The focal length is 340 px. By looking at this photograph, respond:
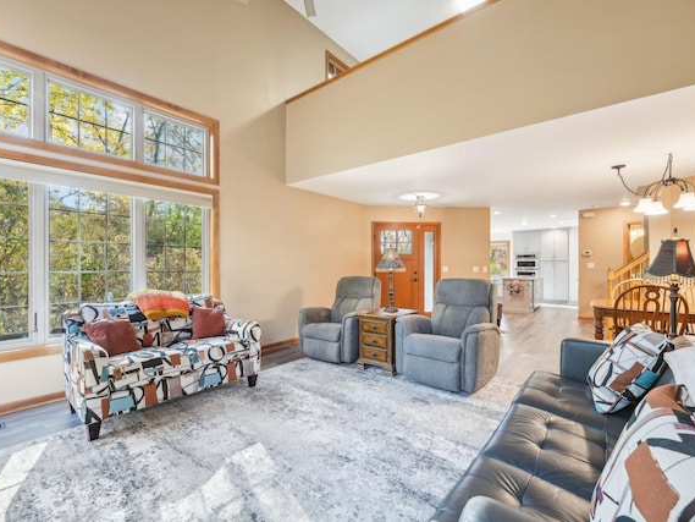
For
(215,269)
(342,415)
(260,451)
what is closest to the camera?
(260,451)

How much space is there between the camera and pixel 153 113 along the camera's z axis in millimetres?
3693

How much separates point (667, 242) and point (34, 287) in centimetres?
509

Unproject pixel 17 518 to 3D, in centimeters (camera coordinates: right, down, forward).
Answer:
(-162, 126, 159)

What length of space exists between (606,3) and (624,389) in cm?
272

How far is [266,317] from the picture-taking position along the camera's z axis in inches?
187

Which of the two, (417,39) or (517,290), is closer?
(417,39)

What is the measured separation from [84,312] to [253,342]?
4.78ft

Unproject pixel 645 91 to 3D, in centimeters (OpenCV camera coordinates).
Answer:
(211, -121, 245)

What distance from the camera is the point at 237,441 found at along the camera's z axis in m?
2.30

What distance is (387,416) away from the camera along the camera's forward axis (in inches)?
106

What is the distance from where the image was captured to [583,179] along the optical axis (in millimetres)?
4578

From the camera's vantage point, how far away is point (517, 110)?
2937mm

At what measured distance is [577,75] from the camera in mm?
2685

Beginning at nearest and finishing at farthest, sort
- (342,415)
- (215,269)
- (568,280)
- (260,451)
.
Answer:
(260,451)
(342,415)
(215,269)
(568,280)

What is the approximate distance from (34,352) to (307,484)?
9.02 feet

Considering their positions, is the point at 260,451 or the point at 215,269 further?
the point at 215,269

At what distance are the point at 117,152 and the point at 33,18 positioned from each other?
117 cm

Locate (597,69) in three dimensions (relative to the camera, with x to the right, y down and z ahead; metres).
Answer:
(1.90, -1.46, 2.61)

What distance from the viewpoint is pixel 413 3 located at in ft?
17.5

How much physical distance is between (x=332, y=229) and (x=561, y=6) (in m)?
4.04

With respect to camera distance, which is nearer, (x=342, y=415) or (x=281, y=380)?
(x=342, y=415)

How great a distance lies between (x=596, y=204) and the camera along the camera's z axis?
650cm
